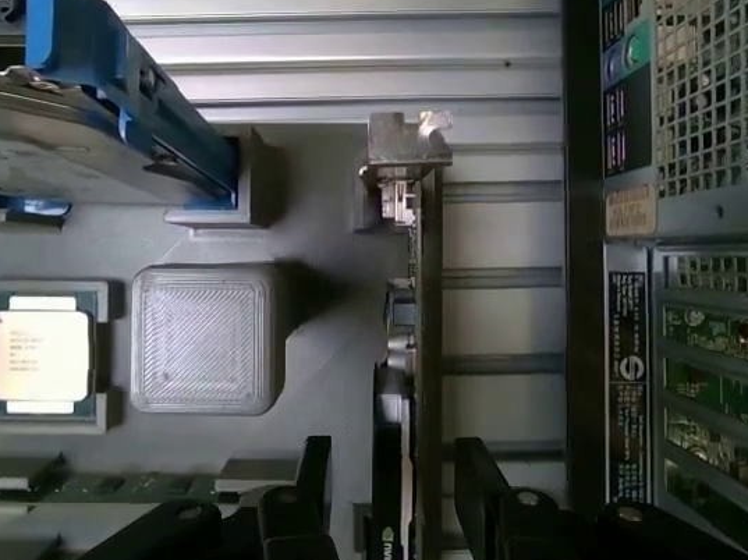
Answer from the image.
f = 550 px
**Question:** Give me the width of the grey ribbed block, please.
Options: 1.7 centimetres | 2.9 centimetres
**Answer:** 2.9 centimetres

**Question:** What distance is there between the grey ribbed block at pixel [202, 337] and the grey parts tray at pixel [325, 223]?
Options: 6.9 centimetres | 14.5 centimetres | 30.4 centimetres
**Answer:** 14.5 centimetres

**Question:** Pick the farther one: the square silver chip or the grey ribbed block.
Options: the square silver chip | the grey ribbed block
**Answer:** the square silver chip

